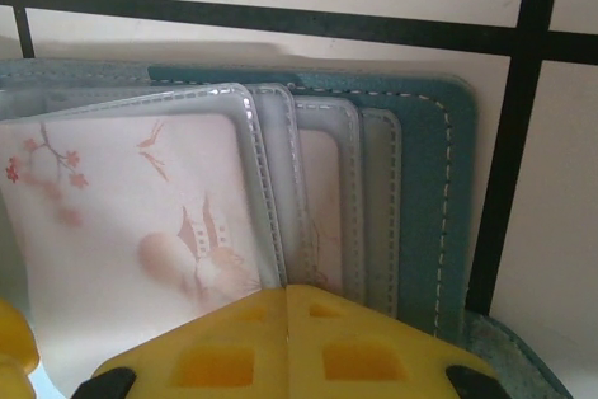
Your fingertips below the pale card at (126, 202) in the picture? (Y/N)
Y
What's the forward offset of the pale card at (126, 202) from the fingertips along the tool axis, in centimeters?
1.0
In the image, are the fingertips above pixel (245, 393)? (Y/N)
Y
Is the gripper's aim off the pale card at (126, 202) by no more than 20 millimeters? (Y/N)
N
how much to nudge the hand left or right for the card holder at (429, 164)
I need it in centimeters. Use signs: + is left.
-2.2
